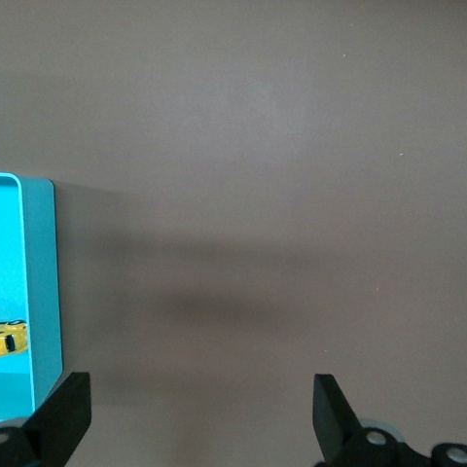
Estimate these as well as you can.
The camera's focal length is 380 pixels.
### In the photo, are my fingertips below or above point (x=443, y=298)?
below

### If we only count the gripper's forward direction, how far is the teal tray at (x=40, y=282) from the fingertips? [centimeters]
32.4 cm

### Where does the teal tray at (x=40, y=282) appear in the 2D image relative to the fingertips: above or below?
above

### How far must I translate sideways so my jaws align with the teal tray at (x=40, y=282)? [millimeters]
left 235 mm

